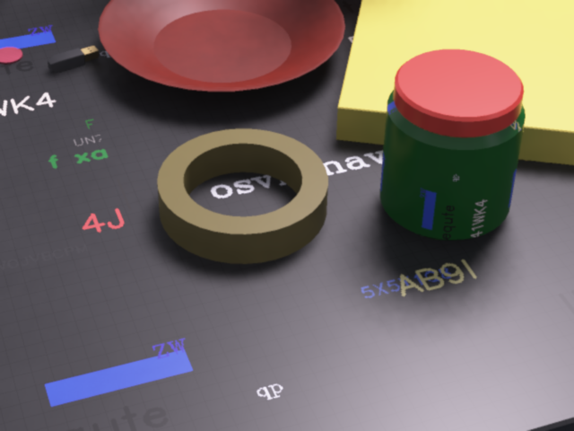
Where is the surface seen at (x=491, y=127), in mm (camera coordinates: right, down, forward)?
(120, -51, 720)

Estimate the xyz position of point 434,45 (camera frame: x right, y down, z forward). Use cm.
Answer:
(10.8, -12.5, 90.0)

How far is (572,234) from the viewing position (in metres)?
0.780

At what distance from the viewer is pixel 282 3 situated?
97.7 centimetres

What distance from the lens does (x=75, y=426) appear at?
653mm

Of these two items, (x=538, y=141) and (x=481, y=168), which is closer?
(x=481, y=168)

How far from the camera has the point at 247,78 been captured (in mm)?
906

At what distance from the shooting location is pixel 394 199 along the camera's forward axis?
0.770 meters

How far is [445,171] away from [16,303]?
266 mm

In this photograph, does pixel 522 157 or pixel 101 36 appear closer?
pixel 522 157

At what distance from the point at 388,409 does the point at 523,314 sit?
0.370ft

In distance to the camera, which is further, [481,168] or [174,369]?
[481,168]

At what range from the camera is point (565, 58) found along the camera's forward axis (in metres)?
0.889

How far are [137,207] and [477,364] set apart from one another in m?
0.245

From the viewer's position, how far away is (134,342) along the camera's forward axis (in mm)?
701

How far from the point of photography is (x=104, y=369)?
0.684 metres

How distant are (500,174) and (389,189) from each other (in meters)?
0.071
